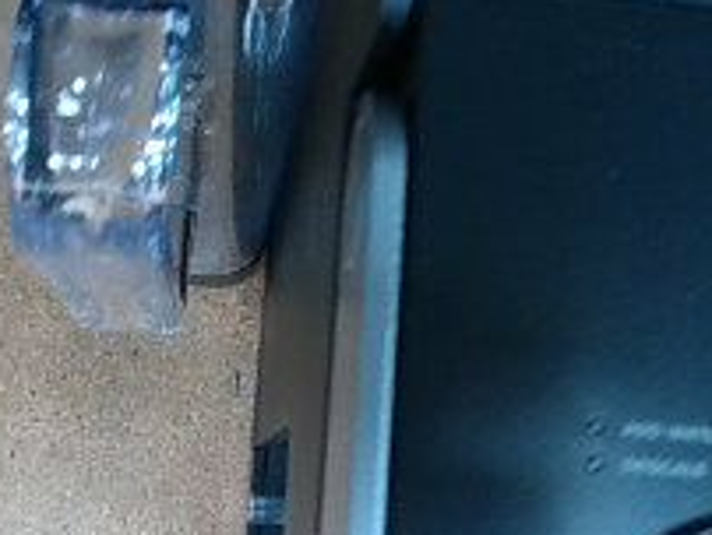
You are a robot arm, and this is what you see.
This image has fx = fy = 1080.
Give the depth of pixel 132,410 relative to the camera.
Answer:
43.5 centimetres.
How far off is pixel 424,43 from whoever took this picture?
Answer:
15.4 centimetres.
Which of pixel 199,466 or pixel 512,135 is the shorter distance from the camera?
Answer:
Pixel 512,135.
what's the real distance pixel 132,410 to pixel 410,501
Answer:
31.0 centimetres.
